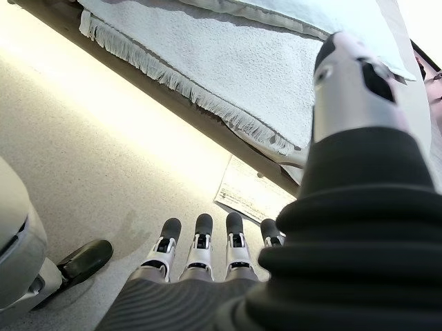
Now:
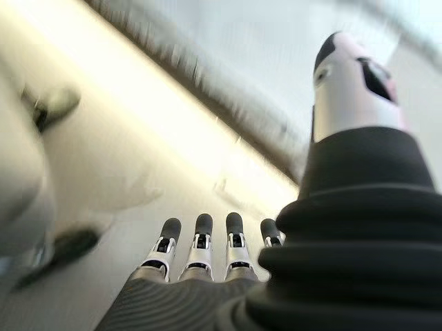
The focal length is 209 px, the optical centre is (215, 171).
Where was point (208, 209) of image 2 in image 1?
hidden
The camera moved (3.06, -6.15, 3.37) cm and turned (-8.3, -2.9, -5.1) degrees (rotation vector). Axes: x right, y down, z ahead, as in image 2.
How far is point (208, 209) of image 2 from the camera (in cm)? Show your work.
In image 1: hidden, so can't triangulate
Depth ≈ 64.5 cm
